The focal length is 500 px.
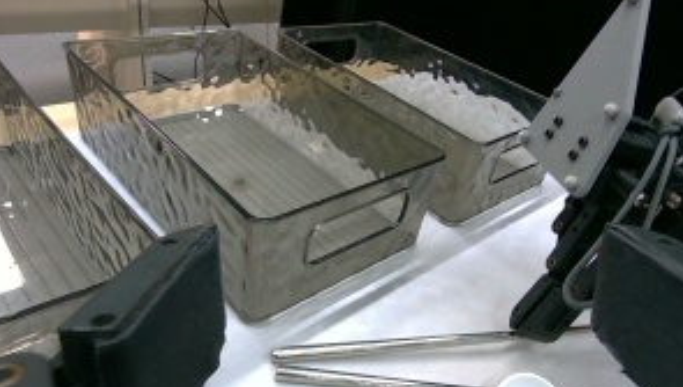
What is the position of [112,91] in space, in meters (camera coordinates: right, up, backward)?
(-0.150, 0.066, -0.338)

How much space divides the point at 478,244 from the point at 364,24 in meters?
0.329

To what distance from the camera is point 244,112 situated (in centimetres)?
50.5

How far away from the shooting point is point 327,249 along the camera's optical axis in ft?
1.142

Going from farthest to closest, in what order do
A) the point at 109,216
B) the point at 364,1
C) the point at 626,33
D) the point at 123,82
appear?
the point at 364,1 > the point at 123,82 > the point at 109,216 > the point at 626,33

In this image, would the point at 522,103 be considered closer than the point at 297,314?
No

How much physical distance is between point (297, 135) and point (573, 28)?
1.850 feet

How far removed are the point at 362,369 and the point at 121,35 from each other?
13.08 inches

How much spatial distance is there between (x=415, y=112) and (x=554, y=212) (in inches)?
6.54

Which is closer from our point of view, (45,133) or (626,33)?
(626,33)

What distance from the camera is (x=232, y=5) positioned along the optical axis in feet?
5.456

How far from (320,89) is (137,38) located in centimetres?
15.6

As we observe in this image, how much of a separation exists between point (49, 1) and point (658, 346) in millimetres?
1549

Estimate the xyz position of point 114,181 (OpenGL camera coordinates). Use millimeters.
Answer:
(-168, 8, -380)

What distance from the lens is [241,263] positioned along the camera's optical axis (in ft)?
0.873

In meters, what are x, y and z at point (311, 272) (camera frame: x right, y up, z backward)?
(-0.017, -0.047, -0.295)

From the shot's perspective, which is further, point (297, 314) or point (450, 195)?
point (450, 195)

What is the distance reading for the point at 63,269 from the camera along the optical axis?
29.7 centimetres

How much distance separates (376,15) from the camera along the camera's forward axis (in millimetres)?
1040

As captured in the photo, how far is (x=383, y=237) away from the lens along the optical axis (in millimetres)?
330

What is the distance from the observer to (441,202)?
0.399 m

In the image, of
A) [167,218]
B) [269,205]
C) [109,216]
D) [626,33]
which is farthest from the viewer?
[269,205]

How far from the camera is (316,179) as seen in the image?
1.384ft
